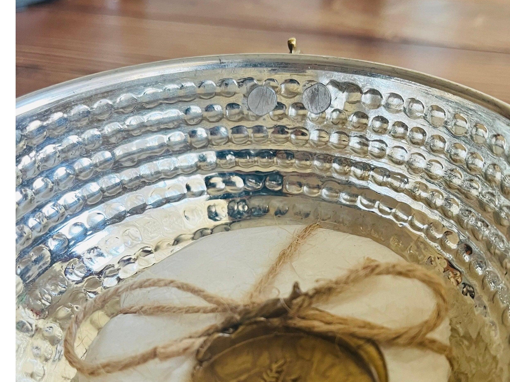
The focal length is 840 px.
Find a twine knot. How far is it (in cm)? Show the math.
Location: (267, 310)
Edges: (67, 331), (444, 294)
Span in pixels = √((444 - 67)² + (331 - 294)²) = 379 px
True span ≈ 7.4 cm
Distance = focal length · true span / span in pixels = 840 · 7.4 / 379 = 16.4 cm
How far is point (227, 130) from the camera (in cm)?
18.6
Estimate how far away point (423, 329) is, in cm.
15.6
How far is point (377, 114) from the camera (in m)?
0.178
